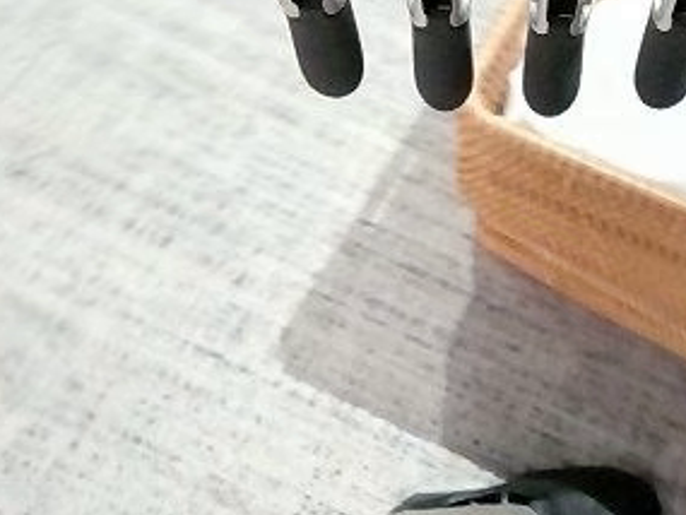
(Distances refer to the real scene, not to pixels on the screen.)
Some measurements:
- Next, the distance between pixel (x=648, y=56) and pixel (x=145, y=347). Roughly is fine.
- 48 cm
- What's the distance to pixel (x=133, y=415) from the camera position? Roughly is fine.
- 56 cm
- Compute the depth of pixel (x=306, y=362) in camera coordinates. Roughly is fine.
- 56 cm
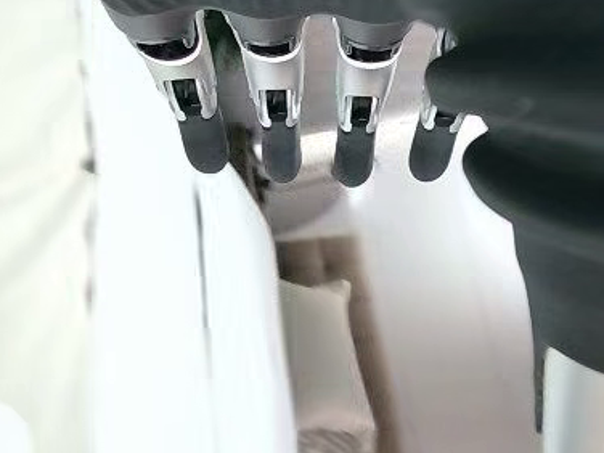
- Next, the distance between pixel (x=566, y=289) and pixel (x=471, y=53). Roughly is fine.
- 4 cm
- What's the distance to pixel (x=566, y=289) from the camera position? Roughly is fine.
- 9 cm
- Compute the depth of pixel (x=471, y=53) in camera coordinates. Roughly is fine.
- 6 cm
